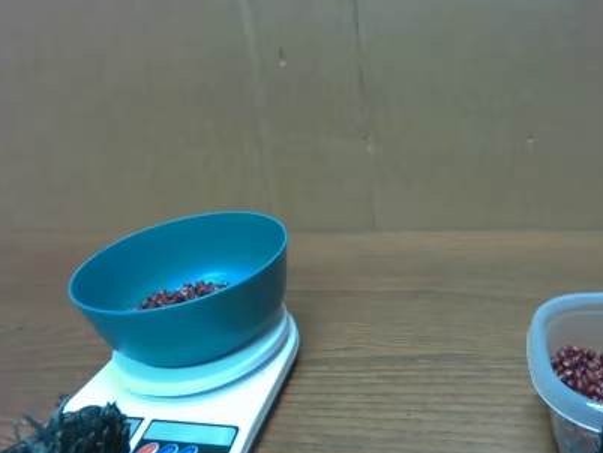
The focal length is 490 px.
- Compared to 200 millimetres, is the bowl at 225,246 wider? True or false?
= False.
